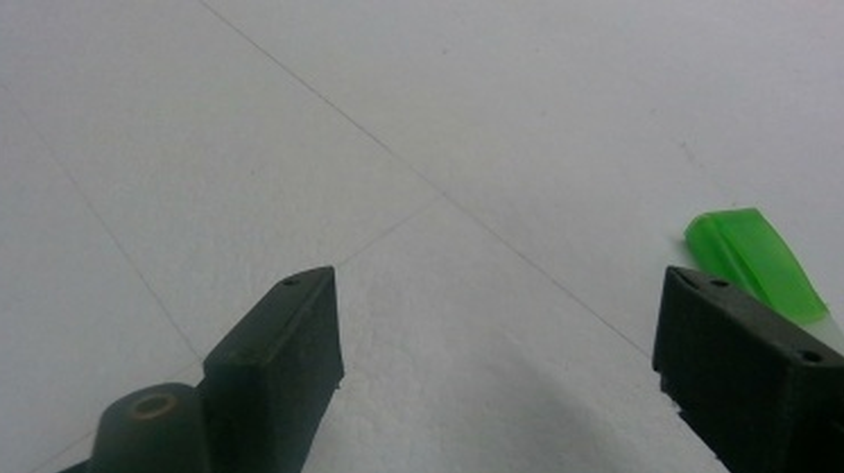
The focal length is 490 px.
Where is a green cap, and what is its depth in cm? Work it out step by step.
Position in the image: (743, 254)
Opposite edges: (707, 214), (803, 323)
Apparent size = √((803 − 707)² + (323 − 214)²) = 145 px
Actual size ≈ 4.1 cm
Distance = focal length × actual size / apparent size = 490 × 4.1 / 145 = 13.9 cm
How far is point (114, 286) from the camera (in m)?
0.151
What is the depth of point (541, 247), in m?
0.163
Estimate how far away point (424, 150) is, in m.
0.187
